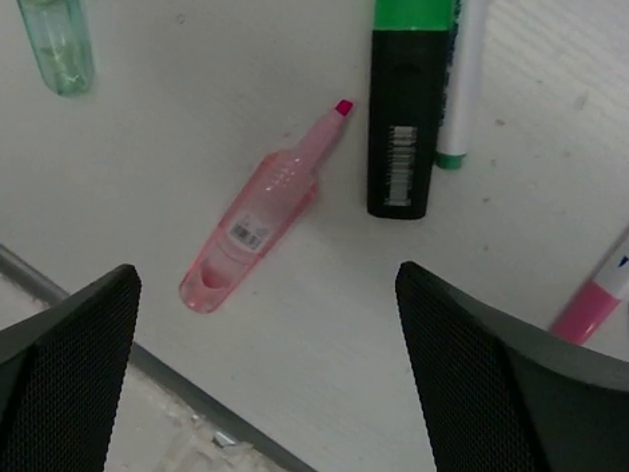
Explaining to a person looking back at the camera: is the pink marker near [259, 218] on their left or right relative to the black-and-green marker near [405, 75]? right
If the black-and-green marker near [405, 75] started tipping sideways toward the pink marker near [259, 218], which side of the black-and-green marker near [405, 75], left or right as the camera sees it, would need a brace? left
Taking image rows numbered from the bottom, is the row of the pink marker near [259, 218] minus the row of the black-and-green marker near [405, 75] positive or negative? negative
